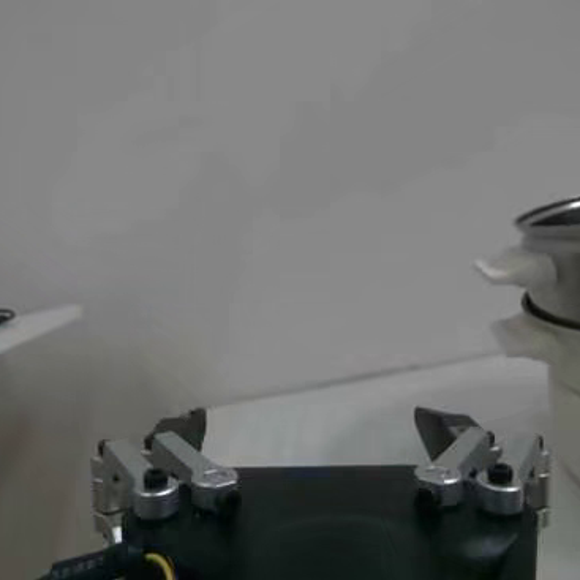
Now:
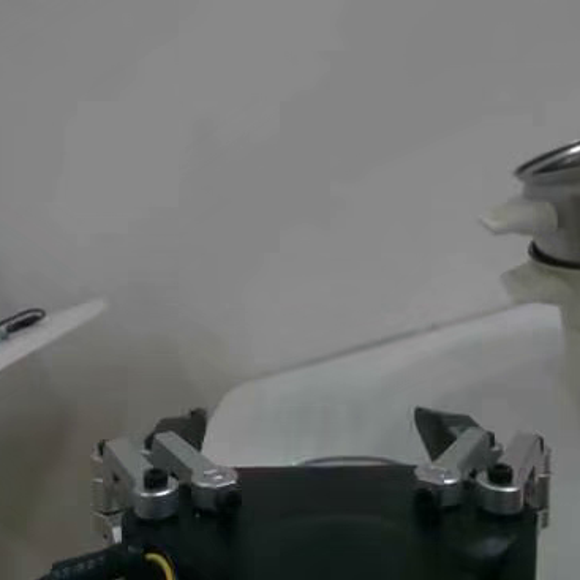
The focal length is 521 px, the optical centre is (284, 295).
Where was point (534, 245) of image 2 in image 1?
[528, 298]
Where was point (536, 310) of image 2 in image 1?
[520, 361]
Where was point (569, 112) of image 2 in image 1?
[568, 167]
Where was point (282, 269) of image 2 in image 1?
[266, 293]
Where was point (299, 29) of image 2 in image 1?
[308, 55]
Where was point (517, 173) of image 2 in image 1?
[516, 222]
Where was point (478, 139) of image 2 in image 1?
[476, 184]
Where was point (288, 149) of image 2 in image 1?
[285, 173]
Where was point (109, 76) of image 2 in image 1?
[111, 80]
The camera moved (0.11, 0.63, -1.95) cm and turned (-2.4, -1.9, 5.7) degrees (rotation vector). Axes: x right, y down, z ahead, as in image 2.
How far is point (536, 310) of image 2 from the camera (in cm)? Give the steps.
Match in image 1: (520, 361)
Lens distortion: small
Without the rotation = (520, 361) rotated by (2.4, 1.9, -5.7) degrees = (545, 315)
Shift in x = 545 - 536 = 9 px, too small to triangulate
Estimated depth ≈ 70.7 cm
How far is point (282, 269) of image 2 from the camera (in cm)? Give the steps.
Match in image 1: (266, 293)
Lens distortion: small
Without the rotation = (266, 293) rotated by (2.4, 1.9, -5.7) degrees = (282, 272)
Shift in y = 272 - 269 = 3 px, too small to triangulate
Estimated depth ≈ 78.4 cm
